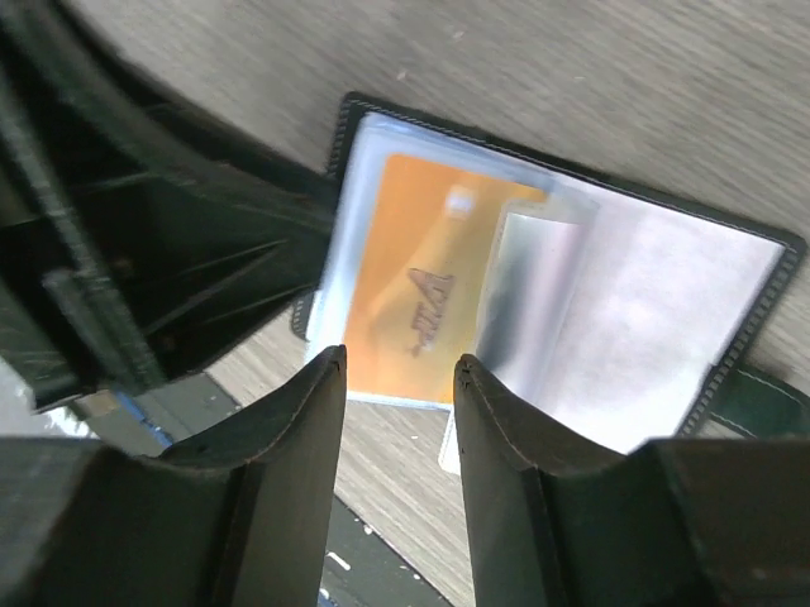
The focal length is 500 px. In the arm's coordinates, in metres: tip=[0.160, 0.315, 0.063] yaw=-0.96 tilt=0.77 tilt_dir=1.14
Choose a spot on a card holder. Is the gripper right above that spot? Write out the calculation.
Card holder: at (775, 252)
Going straight down, the gripper lands at: (400, 361)
Error right in the picture ~ 0.097 m
Error up in the picture ~ 0.034 m
Picture right, in the arm's axes = (cos(yaw), sin(yaw)) = (cos(-0.96), sin(-0.96)) = (0.574, -0.819)
Picture up, in the arm's axes = (-sin(yaw), cos(yaw)) = (0.819, 0.574)
Move = error right * picture right + error up * picture up = 0.097 * (0.574, -0.819) + 0.034 * (0.819, 0.574) = (0.084, -0.060) m
Goal = tip + move = (0.160, 0.315) + (0.084, -0.060) = (0.244, 0.255) m
Distance to move = sqrt(0.084**2 + (-0.060)**2) = 0.103 m
Lined up (within 0.02 m)? 0.103 >= 0.02, so no
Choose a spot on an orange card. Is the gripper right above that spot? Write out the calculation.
Orange card: at (420, 278)
Going straight down, the gripper lands at: (400, 361)
Error right in the picture ~ 0.006 m
Error up in the picture ~ 0.025 m
Picture right, in the arm's axes = (cos(yaw), sin(yaw)) = (cos(-0.96), sin(-0.96)) = (0.574, -0.819)
Picture up, in the arm's axes = (-sin(yaw), cos(yaw)) = (0.819, 0.574)
Move = error right * picture right + error up * picture up = 0.006 * (0.574, -0.819) + 0.025 * (0.819, 0.574) = (0.024, 0.009) m
Goal = tip + move = (0.160, 0.315) + (0.024, 0.009) = (0.184, 0.324) m
Distance to move = sqrt(0.024**2 + 0.009**2) = 0.026 m
Lined up (within 0.02 m)? 0.026 >= 0.02, so no
